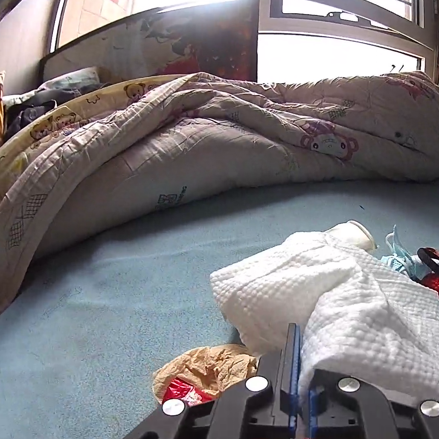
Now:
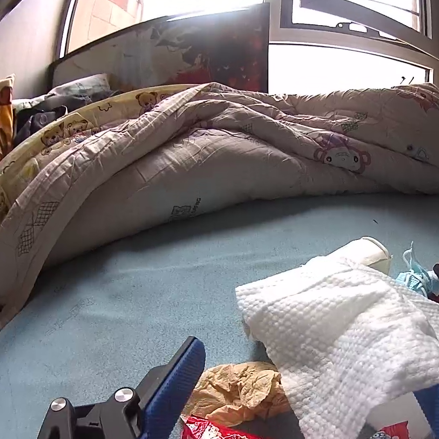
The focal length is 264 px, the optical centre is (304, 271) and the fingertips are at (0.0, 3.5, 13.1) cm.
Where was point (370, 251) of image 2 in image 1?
[352, 235]
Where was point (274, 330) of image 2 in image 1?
[244, 314]
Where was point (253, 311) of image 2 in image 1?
[225, 297]
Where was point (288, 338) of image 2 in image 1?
[256, 321]
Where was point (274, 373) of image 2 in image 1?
[249, 357]
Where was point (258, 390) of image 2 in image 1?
[234, 376]
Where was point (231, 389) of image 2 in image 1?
[208, 373]
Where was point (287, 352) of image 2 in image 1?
[259, 333]
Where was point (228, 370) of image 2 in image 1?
[205, 352]
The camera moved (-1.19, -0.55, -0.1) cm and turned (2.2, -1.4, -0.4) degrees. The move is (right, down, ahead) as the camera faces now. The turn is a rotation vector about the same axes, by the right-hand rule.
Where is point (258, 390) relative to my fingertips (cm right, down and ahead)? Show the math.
In image 1: (234, 376)
Lens distortion: too large to triangulate
Depth ≈ 13.7 cm
Right of the camera ≈ -2.6 cm
Down from the camera ≈ 6.7 cm
From the fingertips = (right, down, depth) - fingertips = (-2.6, 6.7, 13.7) - (0.0, 3.5, 13.1) = (-2.6, 3.2, 0.6) cm
Is that point where the fingertips would close? no
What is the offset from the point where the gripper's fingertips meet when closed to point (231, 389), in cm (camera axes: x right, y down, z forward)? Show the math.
In image 1: (208, 373)
Lens distortion: too large to triangulate
Depth ≈ 13.9 cm
Right of the camera ≈ -4.3 cm
Down from the camera ≈ 6.9 cm
From the fingertips = (right, down, depth) - fingertips = (-4.3, 6.9, 13.9) - (0.0, 3.5, 13.1) = (-4.3, 3.4, 0.8) cm
Is that point where the fingertips would close? no
